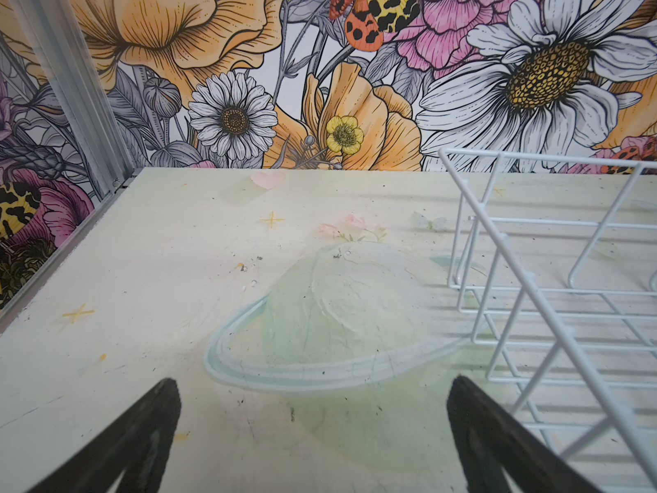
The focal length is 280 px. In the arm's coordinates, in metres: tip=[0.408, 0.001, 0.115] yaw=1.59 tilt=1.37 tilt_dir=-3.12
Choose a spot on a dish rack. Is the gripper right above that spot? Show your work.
Dish rack: pixel (611, 399)
Spot straight below the gripper: (307, 484)
Error right in the image ≈ 0.089 m
Error up in the image ≈ -0.006 m, after correcting for the viewing angle (in raw pixels, the point is above the landing spot)
Image right, in the arm's axes = (cos(yaw), sin(yaw)) = (cos(1.59), sin(1.59)) = (-0.019, 1.000)
Image up, in the arm's axes = (-sin(yaw), cos(yaw)) = (-1.000, -0.019)
Move = error right × image right + error up × image up = 0.089 × (-0.019, 1.000) + (-0.006) × (-1.000, -0.019) = (0.004, 0.089) m
New position = tip + move = (0.408, 0.001) + (0.004, 0.089) = (0.412, 0.090) m
Length of the move = √(0.004² + 0.089²) = 0.089 m
Lined up (within 0.02 m)? 0.089 ≥ 0.02, so no
